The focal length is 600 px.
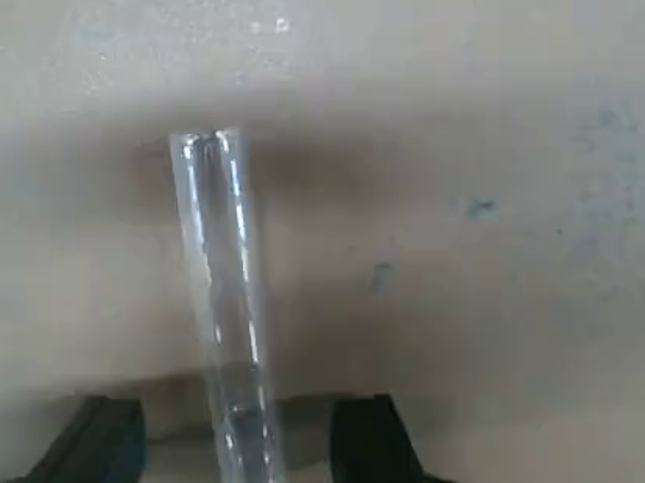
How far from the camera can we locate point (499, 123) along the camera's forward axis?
0.160 metres

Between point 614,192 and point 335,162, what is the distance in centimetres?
7.6

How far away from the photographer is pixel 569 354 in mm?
176

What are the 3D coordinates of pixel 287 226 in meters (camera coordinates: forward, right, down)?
(0.158, -0.009, -0.004)

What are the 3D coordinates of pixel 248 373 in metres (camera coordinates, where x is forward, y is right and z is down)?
(0.165, -0.020, 0.036)

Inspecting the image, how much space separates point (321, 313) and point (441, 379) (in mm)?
39

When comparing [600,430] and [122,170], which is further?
[600,430]

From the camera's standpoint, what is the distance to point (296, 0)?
147 mm

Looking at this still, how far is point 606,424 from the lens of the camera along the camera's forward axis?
0.596ft

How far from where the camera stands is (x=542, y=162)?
0.163 m

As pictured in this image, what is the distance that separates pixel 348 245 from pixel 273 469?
68 mm

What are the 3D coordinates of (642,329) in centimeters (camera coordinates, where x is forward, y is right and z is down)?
(17.7, 9.0, 2.5)

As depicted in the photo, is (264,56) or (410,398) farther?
(410,398)

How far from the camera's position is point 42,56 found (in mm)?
142

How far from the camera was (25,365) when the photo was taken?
0.157 metres

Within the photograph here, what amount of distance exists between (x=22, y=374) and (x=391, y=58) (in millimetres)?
128

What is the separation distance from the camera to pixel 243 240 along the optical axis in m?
0.158

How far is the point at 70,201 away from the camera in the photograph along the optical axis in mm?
150

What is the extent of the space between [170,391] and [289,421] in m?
0.034
